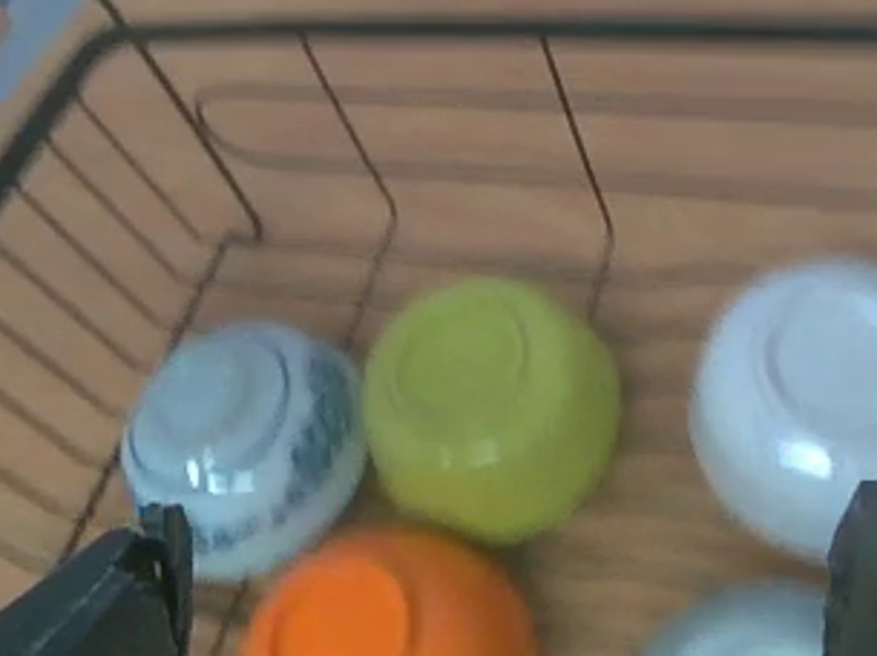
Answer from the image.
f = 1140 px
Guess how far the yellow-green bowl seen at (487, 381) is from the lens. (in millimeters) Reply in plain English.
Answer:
The estimated depth of the yellow-green bowl seen at (487, 381) from the camera is 446mm.
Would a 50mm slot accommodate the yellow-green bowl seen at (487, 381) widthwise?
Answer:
no
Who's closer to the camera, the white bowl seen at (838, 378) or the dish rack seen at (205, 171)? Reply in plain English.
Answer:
Checking the white bowl seen at (838, 378) against the dish rack seen at (205, 171), the one with less depth is the white bowl.
